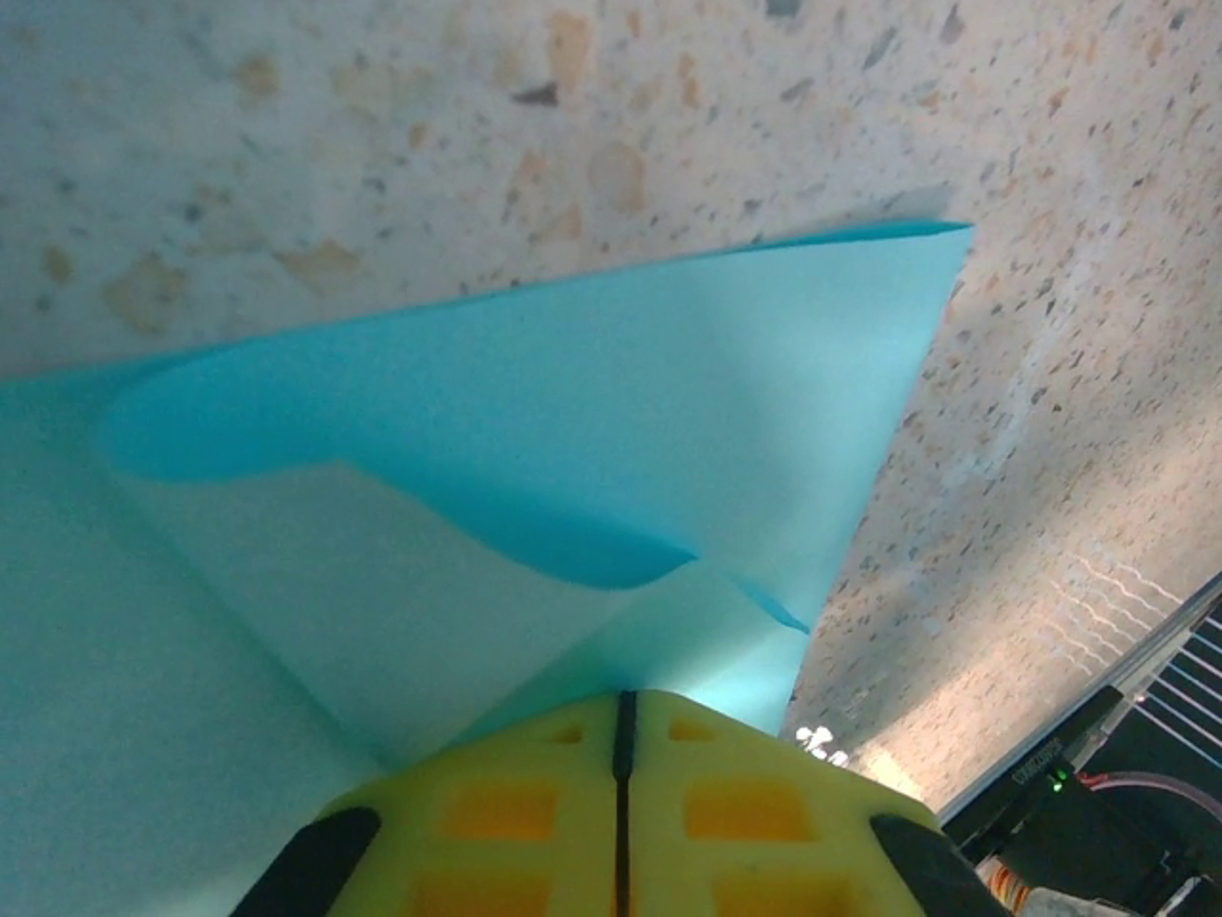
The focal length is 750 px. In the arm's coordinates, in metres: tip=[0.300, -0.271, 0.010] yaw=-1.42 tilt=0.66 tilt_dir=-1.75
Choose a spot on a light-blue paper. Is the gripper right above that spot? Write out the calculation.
Light-blue paper: pixel (302, 558)
Going straight down, the gripper lands at: (613, 721)
Offset right in the image ≈ -0.027 m
Offset up in the image ≈ 0.047 m
Image right, in the arm's axes = (cos(yaw), sin(yaw)) = (cos(-1.42), sin(-1.42)) = (0.150, -0.989)
Image up, in the arm's axes = (-sin(yaw), cos(yaw)) = (0.989, 0.150)
Move = offset right × image right + offset up × image up = -0.027 × (0.150, -0.989) + 0.047 × (0.989, 0.150) = (0.042, 0.034) m
Goal = tip + move = (0.300, -0.271) + (0.042, 0.034) = (0.342, -0.237) m
Length of the move = √(0.042² + 0.034²) = 0.054 m
Lined up (within 0.02 m)? 0.054 ≥ 0.02, so no
